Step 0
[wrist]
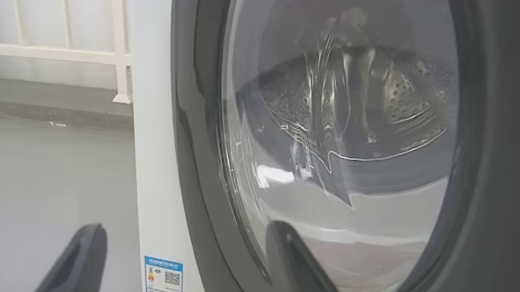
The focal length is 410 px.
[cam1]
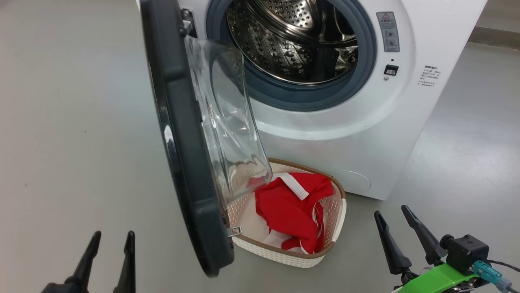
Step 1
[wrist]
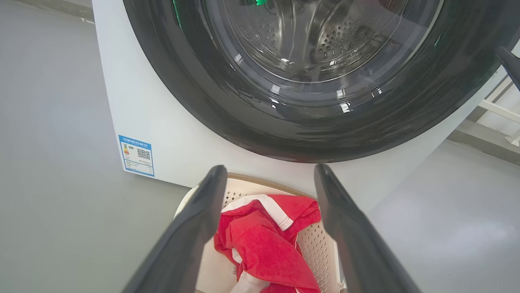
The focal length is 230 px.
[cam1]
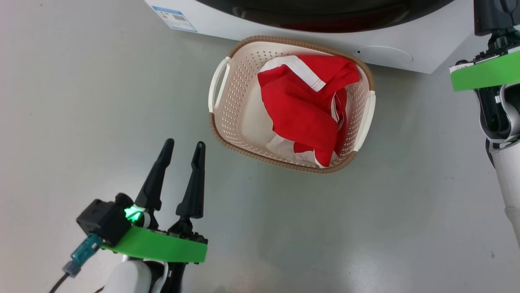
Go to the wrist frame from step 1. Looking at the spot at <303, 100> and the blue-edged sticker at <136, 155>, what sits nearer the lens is the spot at <303, 100>.
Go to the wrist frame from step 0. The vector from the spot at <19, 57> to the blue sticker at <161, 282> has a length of 115 cm.
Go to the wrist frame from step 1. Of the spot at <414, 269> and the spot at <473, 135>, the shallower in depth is the spot at <414, 269>.
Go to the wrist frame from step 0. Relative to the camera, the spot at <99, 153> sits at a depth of 121 cm.
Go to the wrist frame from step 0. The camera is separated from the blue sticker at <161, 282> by 65 cm.
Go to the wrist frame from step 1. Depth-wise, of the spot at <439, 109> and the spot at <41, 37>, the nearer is the spot at <439, 109>.
